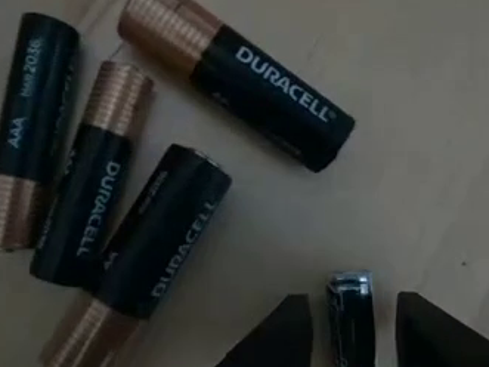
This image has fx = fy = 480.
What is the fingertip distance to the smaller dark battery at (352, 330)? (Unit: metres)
About 0.007m.

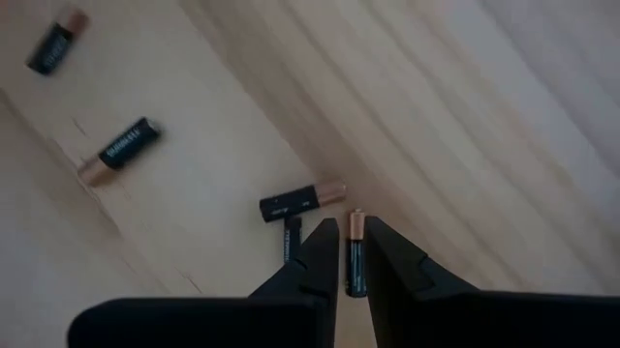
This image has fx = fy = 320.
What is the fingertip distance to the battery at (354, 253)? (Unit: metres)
About 0.073m.

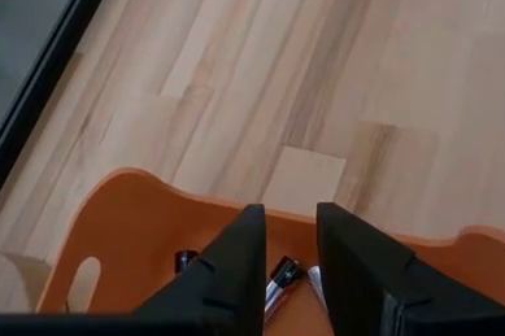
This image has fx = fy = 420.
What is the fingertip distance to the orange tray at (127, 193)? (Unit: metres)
About 0.127m.

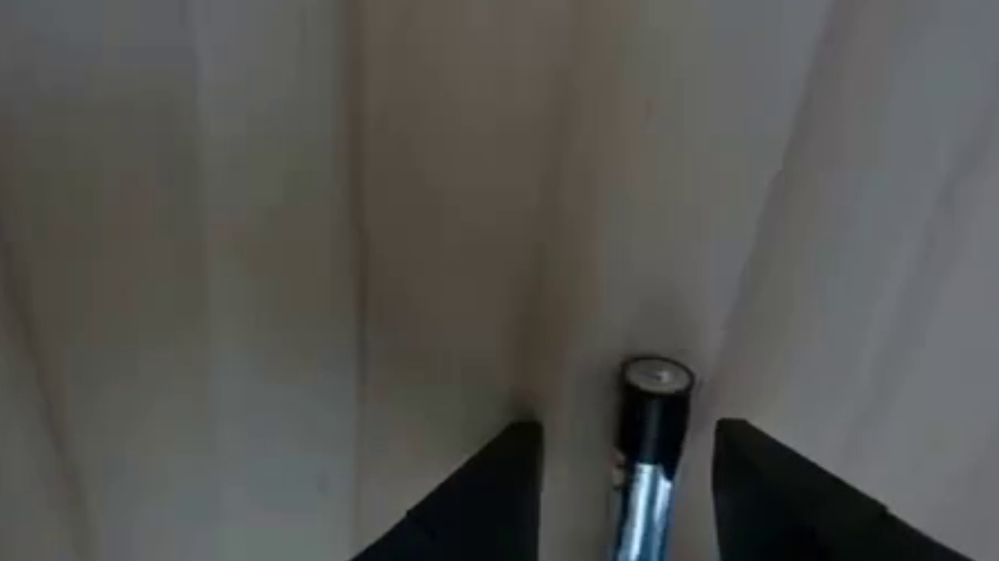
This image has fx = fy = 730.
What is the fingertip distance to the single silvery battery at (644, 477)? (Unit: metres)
About 0.007m.

